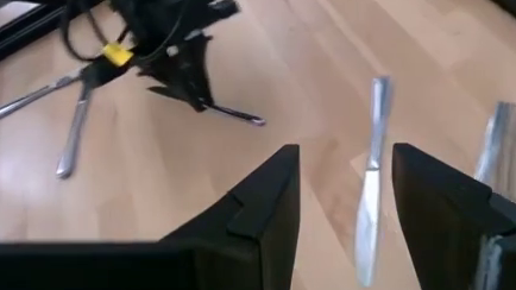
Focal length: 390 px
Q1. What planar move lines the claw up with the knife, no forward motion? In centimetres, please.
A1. The offset is 4.9 cm to the right and 14.5 cm down.

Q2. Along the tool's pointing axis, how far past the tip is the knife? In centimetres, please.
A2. Around 23.2 cm forward.

